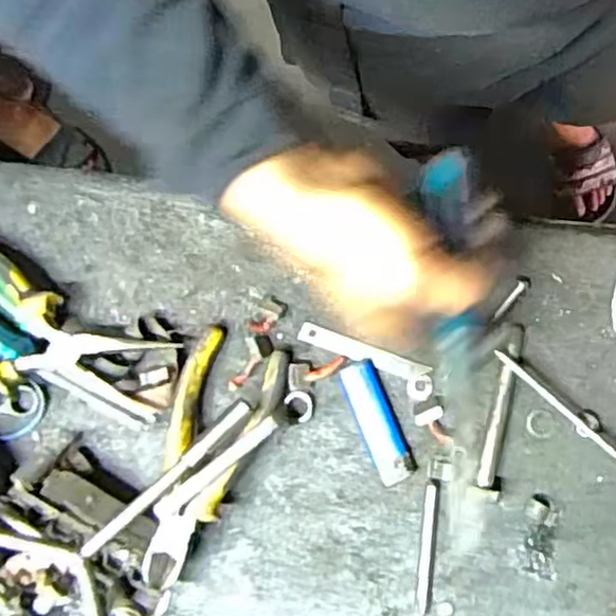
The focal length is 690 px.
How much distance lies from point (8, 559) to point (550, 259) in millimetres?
386

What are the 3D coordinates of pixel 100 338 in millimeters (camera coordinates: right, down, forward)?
(-130, 16, 488)

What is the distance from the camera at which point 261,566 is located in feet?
1.527

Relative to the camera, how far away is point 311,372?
47.2cm

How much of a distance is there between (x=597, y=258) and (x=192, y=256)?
0.280m

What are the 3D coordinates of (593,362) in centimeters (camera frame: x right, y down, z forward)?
(19.1, 3.5, 43.4)

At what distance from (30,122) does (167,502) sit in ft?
3.469

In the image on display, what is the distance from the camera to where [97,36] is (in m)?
0.333

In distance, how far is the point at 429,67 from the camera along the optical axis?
1.731 feet

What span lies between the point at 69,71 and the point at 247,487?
275mm

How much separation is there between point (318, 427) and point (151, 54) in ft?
0.835

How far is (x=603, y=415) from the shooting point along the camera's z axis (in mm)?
430

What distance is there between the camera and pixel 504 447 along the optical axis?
1.436 ft

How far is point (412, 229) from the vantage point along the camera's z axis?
1.023 ft

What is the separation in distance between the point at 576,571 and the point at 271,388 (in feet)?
0.728

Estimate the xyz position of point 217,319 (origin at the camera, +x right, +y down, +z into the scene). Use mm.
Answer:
(-57, 4, 497)

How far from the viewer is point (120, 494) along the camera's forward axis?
0.481 metres

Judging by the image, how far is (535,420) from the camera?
44.0cm
